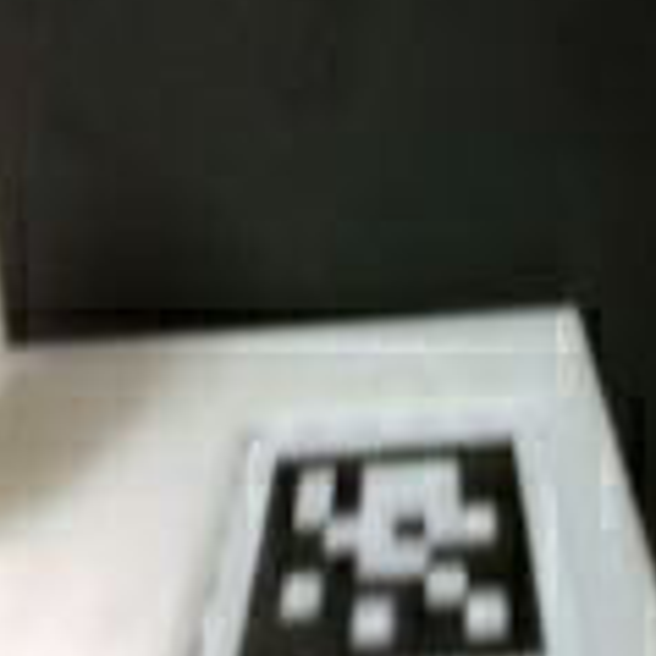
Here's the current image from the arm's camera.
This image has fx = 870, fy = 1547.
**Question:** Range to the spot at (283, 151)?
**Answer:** The camera is 9 centimetres from the spot at (283, 151).

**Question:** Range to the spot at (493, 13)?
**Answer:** The camera is 8 centimetres from the spot at (493, 13).

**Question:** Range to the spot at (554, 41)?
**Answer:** The camera is 8 centimetres from the spot at (554, 41).

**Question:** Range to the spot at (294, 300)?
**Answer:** The camera is 9 centimetres from the spot at (294, 300).

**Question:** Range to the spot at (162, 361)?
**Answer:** The camera is 9 centimetres from the spot at (162, 361).

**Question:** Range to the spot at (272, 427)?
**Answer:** The camera is 8 centimetres from the spot at (272, 427).

